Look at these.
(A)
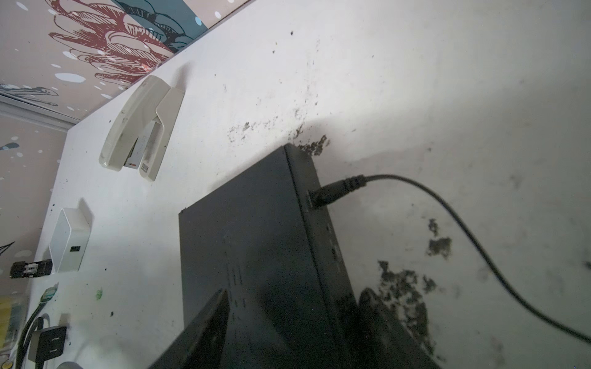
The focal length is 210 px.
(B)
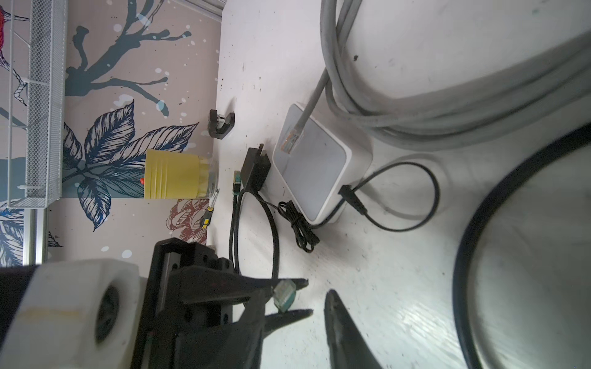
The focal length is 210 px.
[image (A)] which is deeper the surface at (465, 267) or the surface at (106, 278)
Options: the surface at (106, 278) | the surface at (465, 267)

the surface at (106, 278)

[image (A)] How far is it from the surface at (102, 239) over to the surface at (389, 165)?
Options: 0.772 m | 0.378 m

0.378 m

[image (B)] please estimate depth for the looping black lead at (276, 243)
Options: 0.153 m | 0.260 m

0.260 m

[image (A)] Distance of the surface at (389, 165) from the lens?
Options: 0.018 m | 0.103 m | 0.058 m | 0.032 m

0.103 m

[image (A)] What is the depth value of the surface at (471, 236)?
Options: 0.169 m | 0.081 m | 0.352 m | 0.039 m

0.081 m

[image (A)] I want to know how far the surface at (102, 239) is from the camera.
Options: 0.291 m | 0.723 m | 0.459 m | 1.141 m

0.291 m

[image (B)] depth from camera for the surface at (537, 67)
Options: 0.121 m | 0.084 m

0.084 m

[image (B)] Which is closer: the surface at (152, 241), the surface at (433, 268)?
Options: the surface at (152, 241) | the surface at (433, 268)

the surface at (433, 268)

